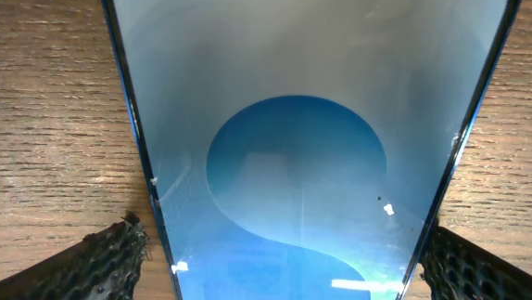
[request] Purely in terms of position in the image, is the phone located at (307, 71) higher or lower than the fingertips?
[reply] Higher.
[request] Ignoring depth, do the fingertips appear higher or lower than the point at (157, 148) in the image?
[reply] Lower.
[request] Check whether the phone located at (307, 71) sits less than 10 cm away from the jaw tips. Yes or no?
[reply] Yes.
